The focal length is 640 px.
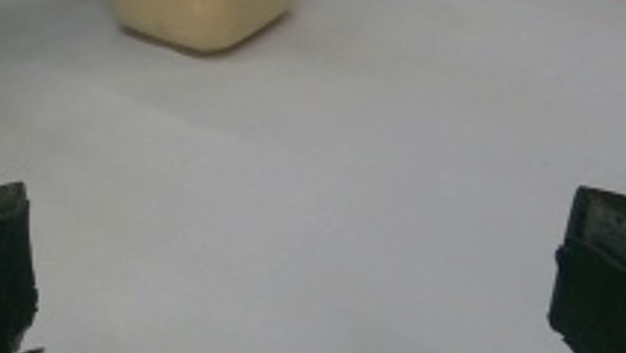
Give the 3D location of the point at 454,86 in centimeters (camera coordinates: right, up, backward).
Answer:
(6.3, 4.1, -30.3)

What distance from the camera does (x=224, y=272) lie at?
0.21 meters

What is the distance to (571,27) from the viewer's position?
0.35m

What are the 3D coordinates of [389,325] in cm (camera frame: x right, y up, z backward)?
(2.2, -4.4, -19.4)

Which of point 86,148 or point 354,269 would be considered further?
point 86,148

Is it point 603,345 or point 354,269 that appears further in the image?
point 354,269

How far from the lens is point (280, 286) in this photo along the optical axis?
0.20 metres

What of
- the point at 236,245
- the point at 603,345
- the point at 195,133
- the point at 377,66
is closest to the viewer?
the point at 603,345

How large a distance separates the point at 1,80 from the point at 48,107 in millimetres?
40

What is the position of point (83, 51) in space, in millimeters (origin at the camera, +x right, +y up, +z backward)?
(-121, 66, -324)

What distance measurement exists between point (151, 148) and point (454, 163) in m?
0.12

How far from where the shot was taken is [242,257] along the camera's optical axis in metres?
0.21

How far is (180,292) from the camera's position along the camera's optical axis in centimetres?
19.9

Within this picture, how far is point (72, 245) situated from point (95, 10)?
0.652ft

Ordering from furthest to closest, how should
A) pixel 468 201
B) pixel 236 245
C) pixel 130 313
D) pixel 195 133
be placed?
pixel 195 133
pixel 468 201
pixel 236 245
pixel 130 313

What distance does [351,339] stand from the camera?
0.618 ft

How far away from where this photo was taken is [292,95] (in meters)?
0.29

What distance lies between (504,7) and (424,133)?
141 mm

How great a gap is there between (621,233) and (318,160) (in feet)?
0.57

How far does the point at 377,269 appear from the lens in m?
0.21

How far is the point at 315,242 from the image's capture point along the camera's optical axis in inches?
8.65

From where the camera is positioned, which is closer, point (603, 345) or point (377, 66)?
point (603, 345)

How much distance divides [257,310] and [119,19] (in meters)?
0.21
